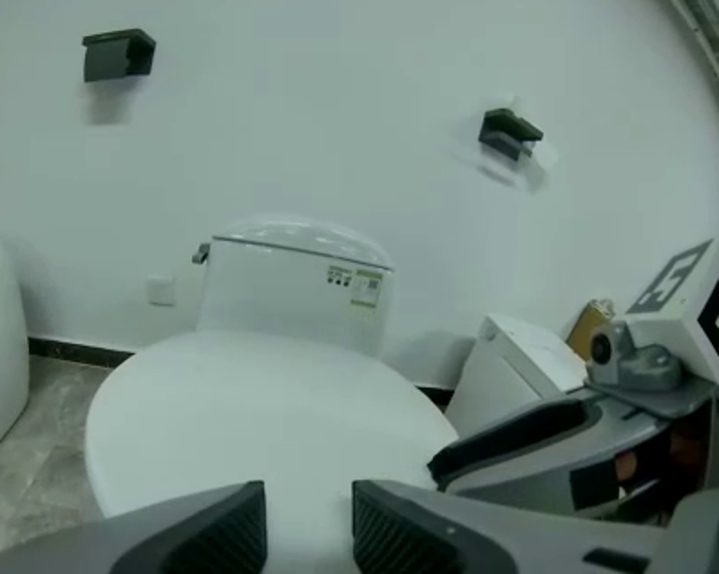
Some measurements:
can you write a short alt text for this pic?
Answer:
a gripper reaches toward a white toilet with its lid down, with two dark holders on the wall behind it.
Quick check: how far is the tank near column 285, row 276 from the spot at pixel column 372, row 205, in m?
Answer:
0.430
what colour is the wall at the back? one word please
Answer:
white
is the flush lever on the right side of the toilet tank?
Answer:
no, the lever is on the left side of the tank as seen in the photo.
